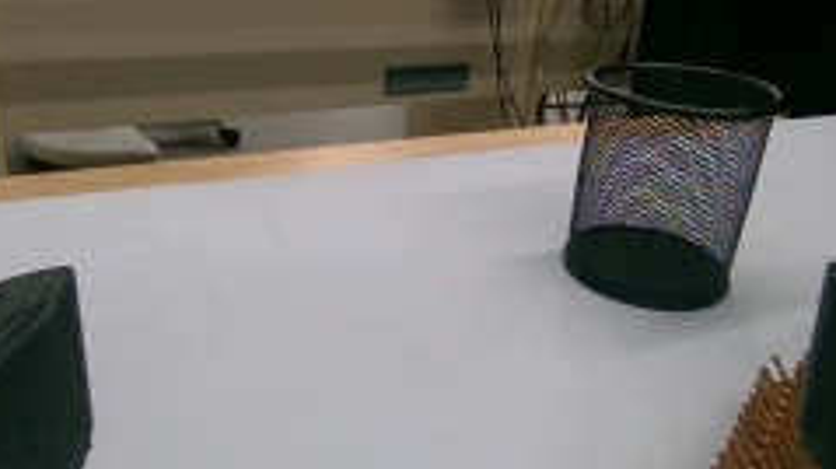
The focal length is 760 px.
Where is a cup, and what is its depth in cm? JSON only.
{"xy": [676, 117], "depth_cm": 32.6}
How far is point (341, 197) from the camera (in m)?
0.468
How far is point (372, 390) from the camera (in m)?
0.296
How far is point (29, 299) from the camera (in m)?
0.082
